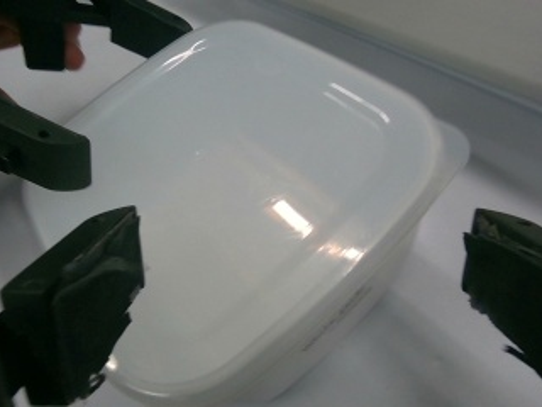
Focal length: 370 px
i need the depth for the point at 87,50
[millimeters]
About 308 millimeters from the camera.
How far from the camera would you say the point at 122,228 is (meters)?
0.077 meters, roughly.
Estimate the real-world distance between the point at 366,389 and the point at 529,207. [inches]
My estimate is 3.8 inches.
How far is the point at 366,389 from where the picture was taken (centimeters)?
13.1 centimeters or so.
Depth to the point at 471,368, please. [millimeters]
126 millimeters, roughly.
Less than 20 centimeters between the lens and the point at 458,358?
yes
